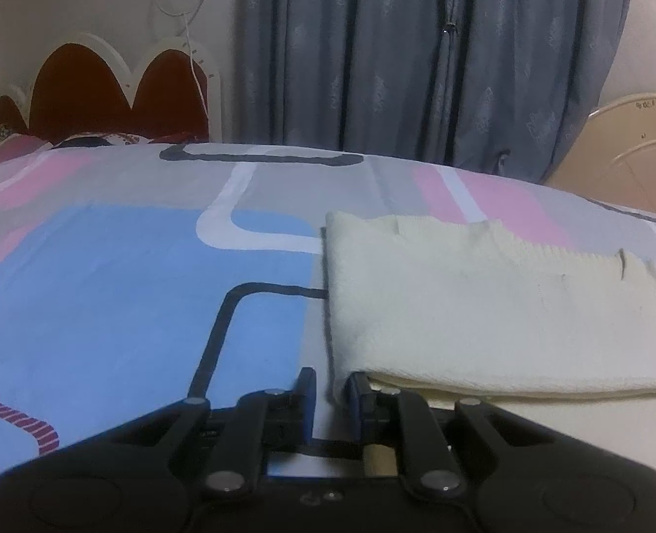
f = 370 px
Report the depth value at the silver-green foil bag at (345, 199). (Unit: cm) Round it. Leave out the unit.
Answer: no silver-green foil bag in this image
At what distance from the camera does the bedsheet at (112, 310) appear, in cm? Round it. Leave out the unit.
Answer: 19
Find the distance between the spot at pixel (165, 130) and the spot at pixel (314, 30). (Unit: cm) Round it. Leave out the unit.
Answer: 63
